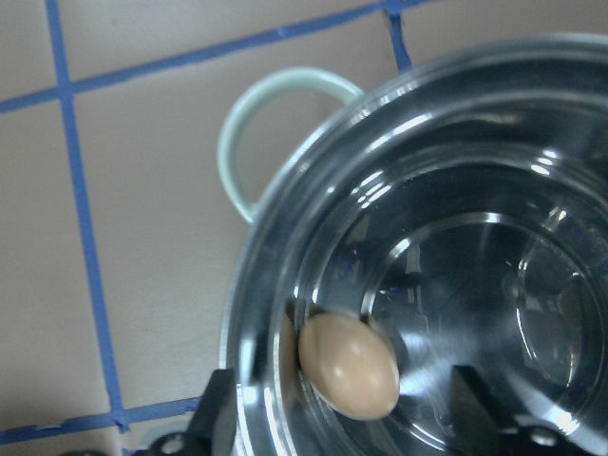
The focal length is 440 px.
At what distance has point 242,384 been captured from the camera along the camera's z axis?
169 mm

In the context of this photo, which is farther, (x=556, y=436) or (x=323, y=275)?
(x=323, y=275)

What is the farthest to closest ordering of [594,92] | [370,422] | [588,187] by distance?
[370,422], [588,187], [594,92]

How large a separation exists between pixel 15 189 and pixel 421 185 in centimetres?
29.2

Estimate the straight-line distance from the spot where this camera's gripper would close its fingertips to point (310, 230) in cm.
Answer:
6.4

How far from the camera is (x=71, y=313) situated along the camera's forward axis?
0.314 m

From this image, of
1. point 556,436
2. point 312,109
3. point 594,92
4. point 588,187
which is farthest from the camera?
point 312,109

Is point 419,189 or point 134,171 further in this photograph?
point 134,171

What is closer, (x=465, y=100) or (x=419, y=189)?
(x=465, y=100)

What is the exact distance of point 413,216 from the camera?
0.243 meters

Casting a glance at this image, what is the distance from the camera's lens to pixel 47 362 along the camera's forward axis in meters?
0.314

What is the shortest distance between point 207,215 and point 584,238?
23.0 centimetres

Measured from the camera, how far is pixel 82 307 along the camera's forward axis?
314mm

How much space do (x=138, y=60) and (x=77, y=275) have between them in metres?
0.162

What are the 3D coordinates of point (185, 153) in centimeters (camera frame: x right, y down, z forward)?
(-8.6, -5.4, 31.3)

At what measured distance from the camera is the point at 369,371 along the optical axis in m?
0.220

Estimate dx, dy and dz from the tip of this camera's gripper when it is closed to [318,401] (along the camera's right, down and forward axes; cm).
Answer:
(-0.6, 3.0, 6.4)

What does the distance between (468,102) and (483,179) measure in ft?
0.217

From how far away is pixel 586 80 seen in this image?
0.166 meters

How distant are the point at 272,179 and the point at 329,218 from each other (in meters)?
0.115

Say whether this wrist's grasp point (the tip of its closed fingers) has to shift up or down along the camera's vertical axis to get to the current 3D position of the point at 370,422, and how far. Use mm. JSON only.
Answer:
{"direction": "down", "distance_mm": 47}

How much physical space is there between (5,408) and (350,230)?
28.6 centimetres

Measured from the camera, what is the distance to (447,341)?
251 mm

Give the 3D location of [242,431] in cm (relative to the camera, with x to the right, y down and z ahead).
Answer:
(-2.4, 7.6, 16.7)

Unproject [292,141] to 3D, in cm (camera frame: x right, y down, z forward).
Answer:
(-1.0, -6.1, 30.5)

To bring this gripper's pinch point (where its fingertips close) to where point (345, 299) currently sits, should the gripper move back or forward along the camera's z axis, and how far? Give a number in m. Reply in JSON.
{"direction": "forward", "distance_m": 0.085}

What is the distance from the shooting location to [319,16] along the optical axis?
30.8 cm
